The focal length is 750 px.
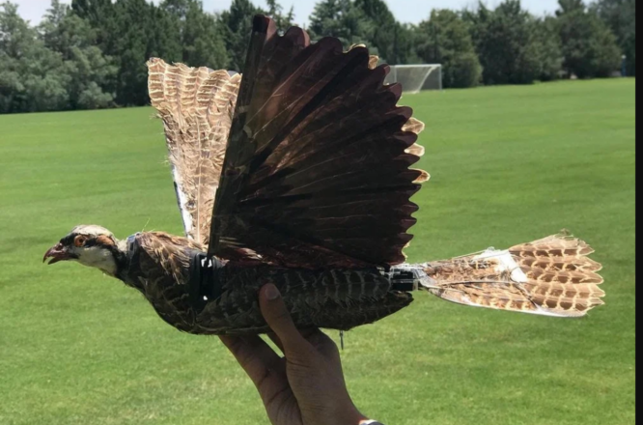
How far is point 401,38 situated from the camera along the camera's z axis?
43.6 m

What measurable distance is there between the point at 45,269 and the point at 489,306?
5.47 meters

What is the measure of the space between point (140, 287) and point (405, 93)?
38074 millimetres

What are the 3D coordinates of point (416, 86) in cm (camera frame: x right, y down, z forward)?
(527, -698, 4175)

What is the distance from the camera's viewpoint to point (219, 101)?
1949 millimetres

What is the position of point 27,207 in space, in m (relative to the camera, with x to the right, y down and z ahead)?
(-3.51, -0.06, 8.99)

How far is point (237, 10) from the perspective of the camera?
16.1 metres

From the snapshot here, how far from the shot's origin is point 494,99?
3095 centimetres

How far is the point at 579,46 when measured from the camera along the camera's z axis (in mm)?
55812

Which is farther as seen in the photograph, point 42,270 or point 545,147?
point 545,147

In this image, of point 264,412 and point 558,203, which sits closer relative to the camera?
point 264,412

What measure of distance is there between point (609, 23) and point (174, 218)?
192 feet

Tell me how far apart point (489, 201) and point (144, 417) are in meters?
6.31

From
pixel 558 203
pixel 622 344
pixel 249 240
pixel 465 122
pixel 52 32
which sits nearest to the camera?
pixel 249 240

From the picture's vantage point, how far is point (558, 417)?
3693mm

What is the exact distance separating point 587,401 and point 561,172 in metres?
7.91

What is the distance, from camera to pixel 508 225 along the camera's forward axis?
25.7ft

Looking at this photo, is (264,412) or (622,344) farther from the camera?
(622,344)

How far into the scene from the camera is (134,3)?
967cm

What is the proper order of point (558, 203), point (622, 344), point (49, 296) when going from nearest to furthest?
point (622, 344), point (49, 296), point (558, 203)

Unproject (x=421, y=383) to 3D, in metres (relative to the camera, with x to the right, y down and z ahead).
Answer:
(0.54, 0.93, 4.09)

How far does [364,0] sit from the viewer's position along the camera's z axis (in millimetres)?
36812

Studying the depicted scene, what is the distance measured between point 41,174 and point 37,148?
2.27m
